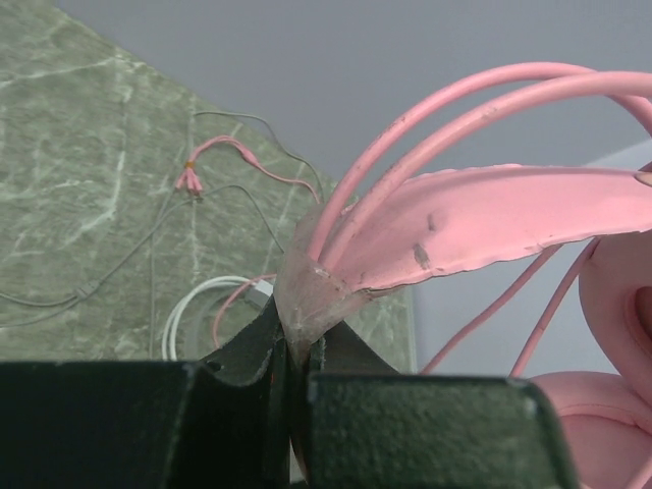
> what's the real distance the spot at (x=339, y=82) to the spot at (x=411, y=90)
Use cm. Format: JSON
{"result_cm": 11.7}
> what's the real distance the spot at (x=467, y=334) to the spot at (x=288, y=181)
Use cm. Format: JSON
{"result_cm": 48.4}
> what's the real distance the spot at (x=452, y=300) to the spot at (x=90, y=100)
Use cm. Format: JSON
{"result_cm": 78.5}
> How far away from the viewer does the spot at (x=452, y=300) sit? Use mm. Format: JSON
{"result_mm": 912}
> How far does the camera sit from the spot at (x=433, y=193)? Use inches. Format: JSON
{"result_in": 4.6}
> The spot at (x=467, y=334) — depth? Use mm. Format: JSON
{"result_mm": 833}
